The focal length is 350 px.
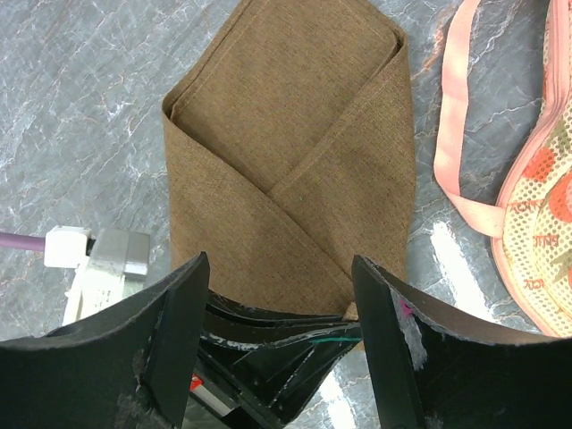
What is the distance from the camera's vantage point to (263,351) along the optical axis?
0.20m

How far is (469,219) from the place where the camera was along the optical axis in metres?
0.24

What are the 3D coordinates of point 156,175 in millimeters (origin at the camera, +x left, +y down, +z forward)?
(126, -39, 346)

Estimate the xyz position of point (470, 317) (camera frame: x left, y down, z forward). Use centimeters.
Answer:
(-4.5, 2.5, 8.4)

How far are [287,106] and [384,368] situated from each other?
242 mm

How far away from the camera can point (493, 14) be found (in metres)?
0.25

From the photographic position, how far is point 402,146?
0.25 metres

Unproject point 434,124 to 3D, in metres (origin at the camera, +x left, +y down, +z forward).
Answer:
(-0.114, -0.069, 0.264)

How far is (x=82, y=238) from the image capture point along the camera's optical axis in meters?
0.17

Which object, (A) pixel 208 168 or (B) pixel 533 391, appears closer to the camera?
(B) pixel 533 391

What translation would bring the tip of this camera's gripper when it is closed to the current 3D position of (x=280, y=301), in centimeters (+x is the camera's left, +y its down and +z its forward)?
(0.1, 4.9, 13.3)

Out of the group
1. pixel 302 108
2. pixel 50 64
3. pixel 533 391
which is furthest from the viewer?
pixel 50 64

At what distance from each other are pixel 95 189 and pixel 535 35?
1.351ft

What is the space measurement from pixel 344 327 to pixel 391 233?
7.4cm

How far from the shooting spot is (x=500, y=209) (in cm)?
23.1

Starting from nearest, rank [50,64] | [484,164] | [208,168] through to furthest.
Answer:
[484,164], [208,168], [50,64]

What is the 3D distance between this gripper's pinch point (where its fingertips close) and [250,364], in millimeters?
80

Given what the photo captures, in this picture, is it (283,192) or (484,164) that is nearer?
(484,164)

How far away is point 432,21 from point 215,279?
0.27m

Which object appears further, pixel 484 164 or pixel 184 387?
pixel 484 164

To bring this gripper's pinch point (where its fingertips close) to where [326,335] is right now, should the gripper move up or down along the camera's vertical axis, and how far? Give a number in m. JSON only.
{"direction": "down", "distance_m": 0.056}

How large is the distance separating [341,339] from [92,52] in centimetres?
38.2

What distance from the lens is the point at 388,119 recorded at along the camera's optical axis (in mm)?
250

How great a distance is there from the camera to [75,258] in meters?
0.17

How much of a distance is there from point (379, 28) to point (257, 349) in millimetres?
254

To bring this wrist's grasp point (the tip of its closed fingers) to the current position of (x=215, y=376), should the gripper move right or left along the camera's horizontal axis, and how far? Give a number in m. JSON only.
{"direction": "left", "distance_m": 0.033}

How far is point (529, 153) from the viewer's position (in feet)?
0.75
